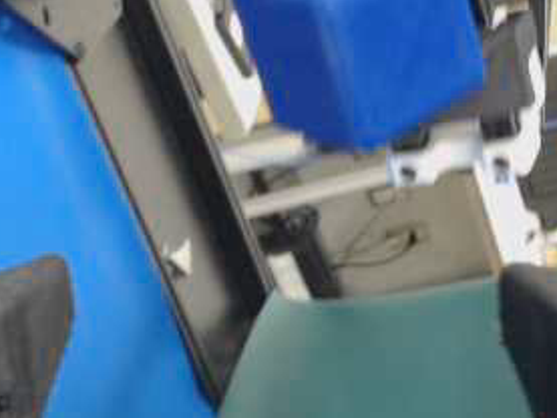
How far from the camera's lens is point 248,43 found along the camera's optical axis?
0.31 m

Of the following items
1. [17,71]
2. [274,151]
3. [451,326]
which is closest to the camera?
[17,71]

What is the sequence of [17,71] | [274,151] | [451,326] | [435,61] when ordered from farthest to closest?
1. [274,151]
2. [451,326]
3. [17,71]
4. [435,61]

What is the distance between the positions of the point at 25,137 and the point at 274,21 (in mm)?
447

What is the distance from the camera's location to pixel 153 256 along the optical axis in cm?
84.6

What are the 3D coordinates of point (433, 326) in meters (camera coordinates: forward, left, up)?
(0.938, -0.112, -0.085)

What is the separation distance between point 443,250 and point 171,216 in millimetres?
2270

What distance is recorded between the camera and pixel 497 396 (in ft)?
2.72

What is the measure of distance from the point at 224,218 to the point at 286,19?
2.208 ft

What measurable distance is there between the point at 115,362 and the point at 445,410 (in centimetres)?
21.7

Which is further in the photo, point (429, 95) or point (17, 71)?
point (17, 71)

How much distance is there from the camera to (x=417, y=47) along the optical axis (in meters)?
0.29

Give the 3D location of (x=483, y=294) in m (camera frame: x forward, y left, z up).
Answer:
(0.958, -0.151, -0.063)

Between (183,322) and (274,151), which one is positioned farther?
(274,151)

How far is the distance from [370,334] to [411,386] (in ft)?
0.28

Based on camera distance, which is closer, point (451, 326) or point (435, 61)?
point (435, 61)

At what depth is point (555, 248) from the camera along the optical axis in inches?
112.59

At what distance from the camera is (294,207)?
2.80 meters

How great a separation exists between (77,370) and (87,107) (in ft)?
0.55

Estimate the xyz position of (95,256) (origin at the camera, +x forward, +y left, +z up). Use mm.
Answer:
(770, 107, -28)

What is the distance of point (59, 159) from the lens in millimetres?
751

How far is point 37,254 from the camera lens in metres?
0.71

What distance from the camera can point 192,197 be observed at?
928 mm
